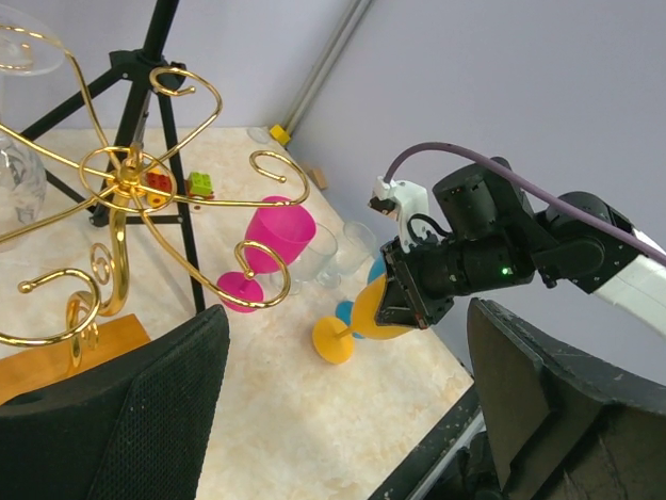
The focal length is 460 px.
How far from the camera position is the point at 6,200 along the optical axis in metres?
0.352

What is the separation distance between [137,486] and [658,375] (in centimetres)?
86.3

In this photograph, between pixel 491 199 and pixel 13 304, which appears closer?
pixel 491 199

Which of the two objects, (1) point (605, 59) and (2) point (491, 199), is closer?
(2) point (491, 199)

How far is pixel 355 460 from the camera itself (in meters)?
0.619

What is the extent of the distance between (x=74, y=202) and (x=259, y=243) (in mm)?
282

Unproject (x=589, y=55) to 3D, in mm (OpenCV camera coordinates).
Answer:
(393, -297, 683)

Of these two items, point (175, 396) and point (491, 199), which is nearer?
point (175, 396)

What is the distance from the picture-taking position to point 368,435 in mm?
656

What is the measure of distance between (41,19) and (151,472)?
695 mm

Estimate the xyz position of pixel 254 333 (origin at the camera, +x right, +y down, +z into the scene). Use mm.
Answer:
(-113, 120, 670)

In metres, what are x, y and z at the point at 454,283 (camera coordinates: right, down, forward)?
(0.121, 0.033, 0.455)

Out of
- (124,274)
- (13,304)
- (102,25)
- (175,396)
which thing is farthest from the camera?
(102,25)

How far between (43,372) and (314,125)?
2.481 feet

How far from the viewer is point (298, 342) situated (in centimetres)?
70.2

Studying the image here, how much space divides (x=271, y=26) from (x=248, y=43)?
5.1 centimetres

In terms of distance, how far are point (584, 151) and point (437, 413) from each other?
48.7 centimetres

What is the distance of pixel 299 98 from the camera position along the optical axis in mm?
1042

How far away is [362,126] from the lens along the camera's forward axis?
3.219 feet

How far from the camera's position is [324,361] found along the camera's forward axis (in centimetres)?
69.9

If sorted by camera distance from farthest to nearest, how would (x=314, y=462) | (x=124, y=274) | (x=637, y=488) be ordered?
(x=314, y=462) → (x=124, y=274) → (x=637, y=488)

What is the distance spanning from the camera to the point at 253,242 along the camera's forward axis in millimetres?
598

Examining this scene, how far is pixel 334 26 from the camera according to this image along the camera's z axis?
0.931 meters
